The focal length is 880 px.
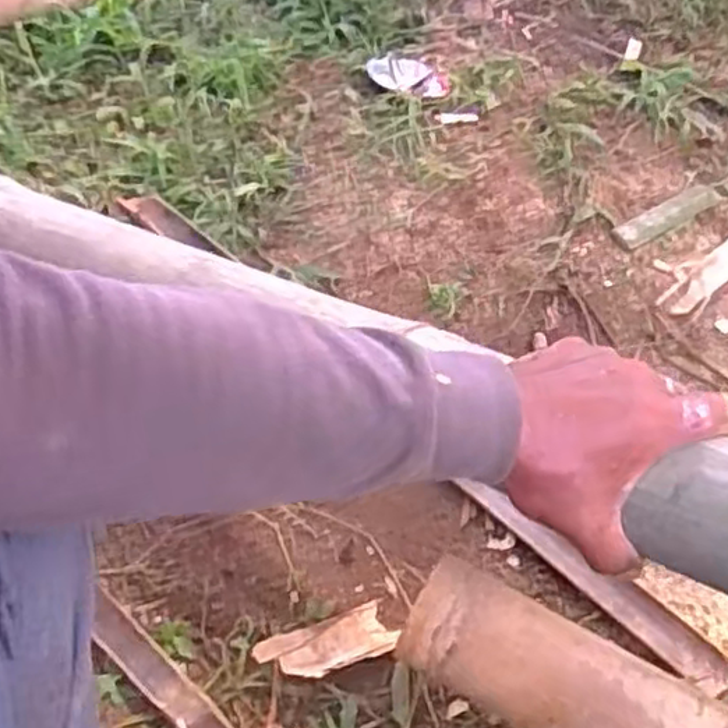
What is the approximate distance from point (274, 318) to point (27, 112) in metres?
1.102

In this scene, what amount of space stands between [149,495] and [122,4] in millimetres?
1214

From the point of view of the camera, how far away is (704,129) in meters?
1.070

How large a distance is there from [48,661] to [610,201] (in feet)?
2.602

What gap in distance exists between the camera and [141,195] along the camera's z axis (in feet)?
3.814

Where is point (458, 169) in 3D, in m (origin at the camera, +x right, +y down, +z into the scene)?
(0.120, -0.243, 1.079)

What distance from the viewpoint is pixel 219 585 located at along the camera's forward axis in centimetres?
75.6

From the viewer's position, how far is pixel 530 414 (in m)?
0.428

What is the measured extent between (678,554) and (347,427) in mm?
185

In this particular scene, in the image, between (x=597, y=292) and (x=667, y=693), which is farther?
(x=597, y=292)

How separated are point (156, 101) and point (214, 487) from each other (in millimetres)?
1028

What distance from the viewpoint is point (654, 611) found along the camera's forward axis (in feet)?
2.190

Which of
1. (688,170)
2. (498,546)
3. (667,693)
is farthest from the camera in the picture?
(688,170)

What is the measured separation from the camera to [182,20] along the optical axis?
139.1cm

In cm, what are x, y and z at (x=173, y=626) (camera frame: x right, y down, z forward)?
(-14.8, 20.9, 73.1)

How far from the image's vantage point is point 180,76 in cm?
131.3

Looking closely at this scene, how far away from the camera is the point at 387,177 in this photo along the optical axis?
109.6cm

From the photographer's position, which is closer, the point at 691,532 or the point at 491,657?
the point at 691,532

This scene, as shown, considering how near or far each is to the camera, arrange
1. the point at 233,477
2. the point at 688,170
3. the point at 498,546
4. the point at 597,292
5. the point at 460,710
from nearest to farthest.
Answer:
the point at 233,477
the point at 460,710
the point at 498,546
the point at 597,292
the point at 688,170

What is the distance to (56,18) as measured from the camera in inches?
55.20

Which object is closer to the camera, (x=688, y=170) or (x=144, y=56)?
(x=688, y=170)

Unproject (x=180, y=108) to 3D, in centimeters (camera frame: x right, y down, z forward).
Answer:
(-25.1, -36.0, 125.5)

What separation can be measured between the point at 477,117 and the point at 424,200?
177 mm
